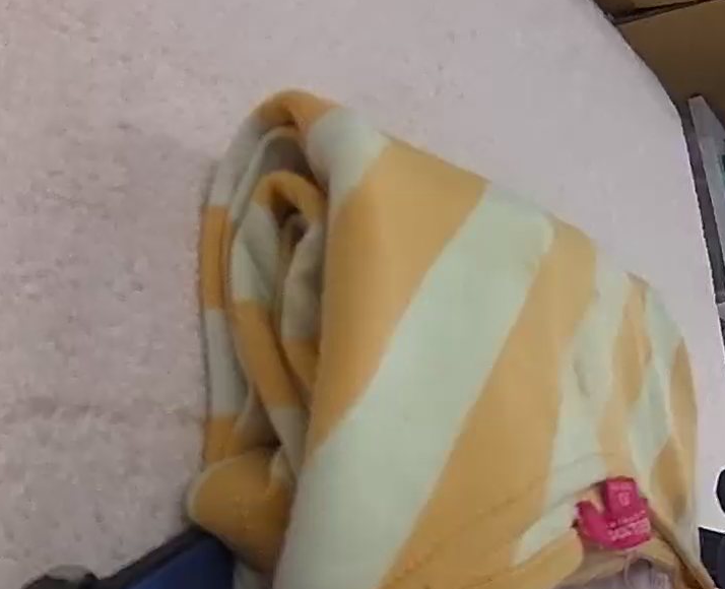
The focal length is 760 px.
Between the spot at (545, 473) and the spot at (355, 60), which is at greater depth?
The spot at (355, 60)
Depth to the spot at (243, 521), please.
Approximately 13.4 centimeters
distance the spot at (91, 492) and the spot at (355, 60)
Approximately 15.6 centimeters
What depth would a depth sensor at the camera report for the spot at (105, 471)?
Approximately 13.6 centimeters
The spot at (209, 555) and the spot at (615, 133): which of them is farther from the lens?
The spot at (615, 133)
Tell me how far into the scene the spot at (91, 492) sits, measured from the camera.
Approximately 13.2 centimeters
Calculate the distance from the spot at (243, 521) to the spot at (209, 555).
Approximately 1.1 centimeters
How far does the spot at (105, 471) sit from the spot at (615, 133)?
Approximately 36.7 centimeters
